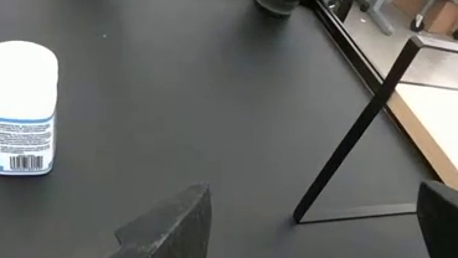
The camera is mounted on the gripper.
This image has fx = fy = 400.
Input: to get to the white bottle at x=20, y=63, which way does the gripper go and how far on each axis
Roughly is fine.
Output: Left: 16 centimeters; up: 1 centimeter; forward: 14 centimeters
